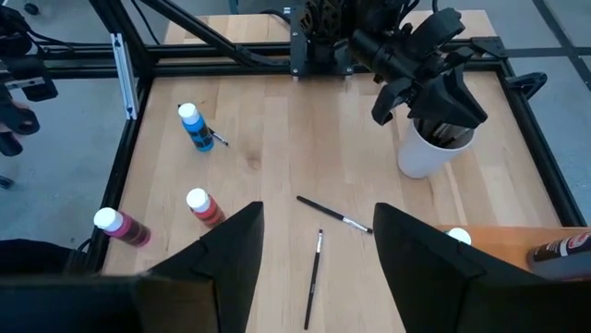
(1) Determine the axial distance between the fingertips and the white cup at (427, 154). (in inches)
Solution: 12.0 inches
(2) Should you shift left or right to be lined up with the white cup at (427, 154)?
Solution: right
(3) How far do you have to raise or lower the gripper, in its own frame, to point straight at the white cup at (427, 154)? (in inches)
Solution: down 3.2 inches
